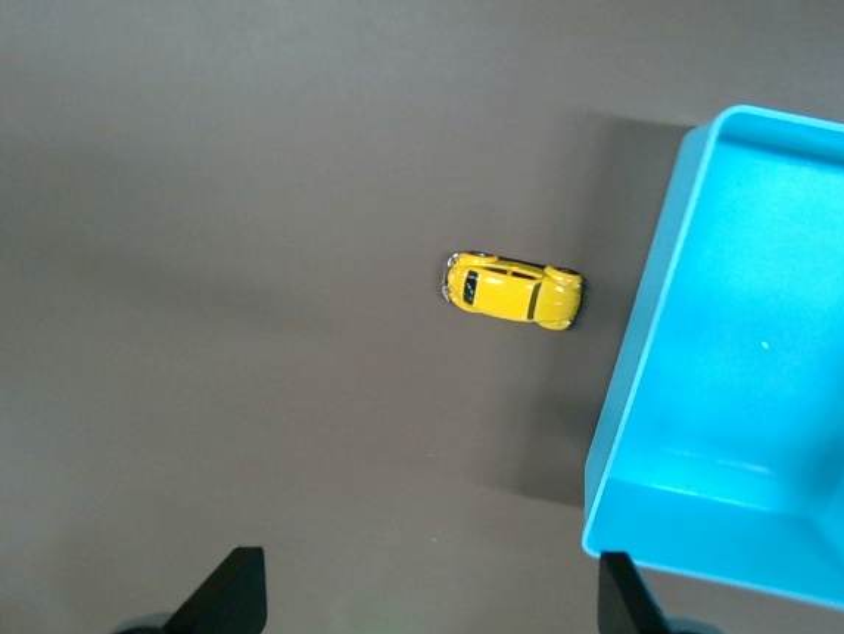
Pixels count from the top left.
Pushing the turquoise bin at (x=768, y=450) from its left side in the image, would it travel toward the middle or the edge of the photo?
The edge
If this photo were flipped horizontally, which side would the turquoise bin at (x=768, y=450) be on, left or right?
Left
